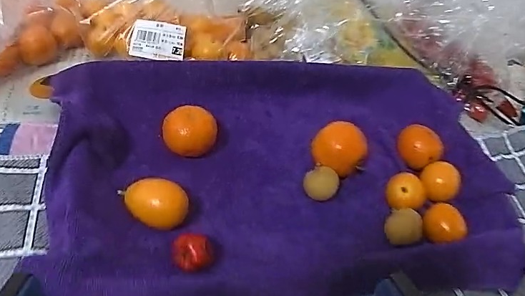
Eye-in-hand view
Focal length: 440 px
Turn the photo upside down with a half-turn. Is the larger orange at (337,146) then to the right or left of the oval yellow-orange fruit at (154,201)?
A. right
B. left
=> B
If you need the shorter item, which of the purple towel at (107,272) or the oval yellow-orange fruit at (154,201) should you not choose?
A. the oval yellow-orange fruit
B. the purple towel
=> B
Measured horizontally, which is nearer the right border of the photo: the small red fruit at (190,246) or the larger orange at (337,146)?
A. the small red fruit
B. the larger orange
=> B
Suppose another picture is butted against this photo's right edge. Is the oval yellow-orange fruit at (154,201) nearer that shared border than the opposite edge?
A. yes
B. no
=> B
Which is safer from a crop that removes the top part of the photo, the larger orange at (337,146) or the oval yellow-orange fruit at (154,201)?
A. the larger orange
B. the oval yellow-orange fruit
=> B
